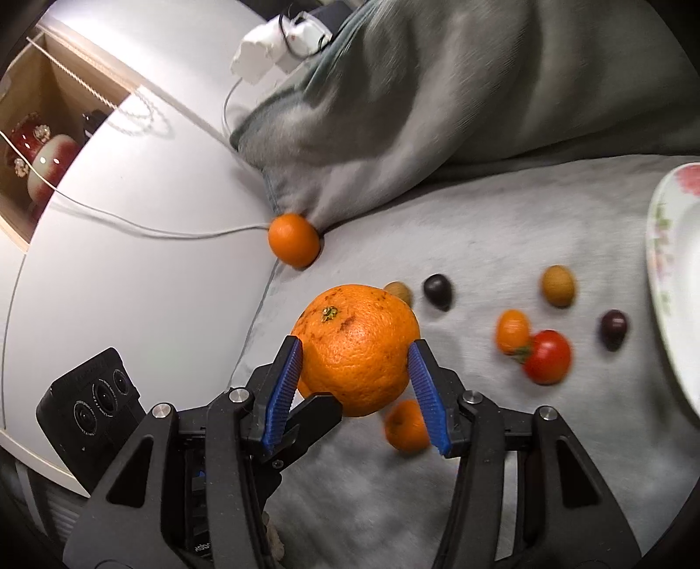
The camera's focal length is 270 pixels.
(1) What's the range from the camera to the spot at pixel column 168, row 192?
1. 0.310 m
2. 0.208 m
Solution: 1
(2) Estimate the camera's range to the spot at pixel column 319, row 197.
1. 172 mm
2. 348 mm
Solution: 2
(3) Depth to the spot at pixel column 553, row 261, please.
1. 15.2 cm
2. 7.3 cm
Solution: 1
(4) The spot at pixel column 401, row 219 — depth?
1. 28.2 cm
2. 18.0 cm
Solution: 1
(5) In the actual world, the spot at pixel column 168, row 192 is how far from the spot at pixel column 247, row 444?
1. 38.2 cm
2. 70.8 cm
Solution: 1
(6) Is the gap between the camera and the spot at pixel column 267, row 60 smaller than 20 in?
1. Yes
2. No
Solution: 1
